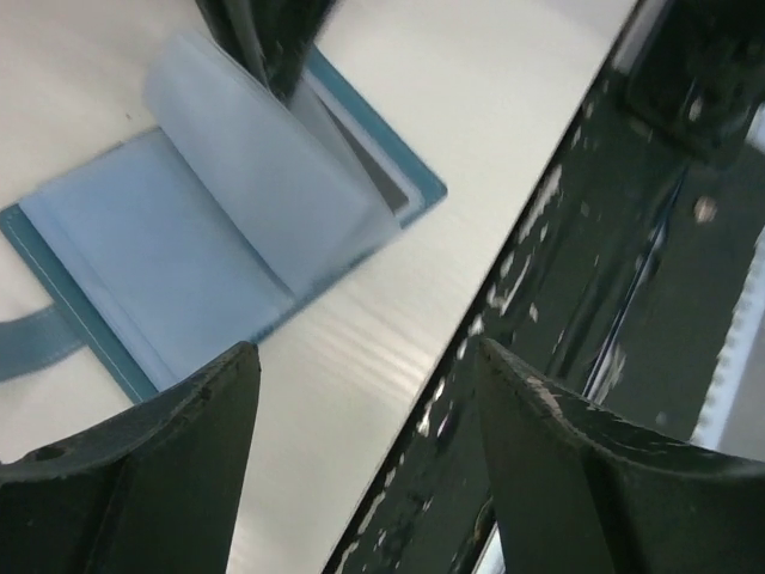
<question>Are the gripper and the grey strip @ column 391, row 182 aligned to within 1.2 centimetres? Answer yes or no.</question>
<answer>no</answer>
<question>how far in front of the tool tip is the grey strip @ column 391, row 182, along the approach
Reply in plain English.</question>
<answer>For the fingertips to be even with the grey strip @ column 391, row 182, the arm must advance 103 millimetres.</answer>
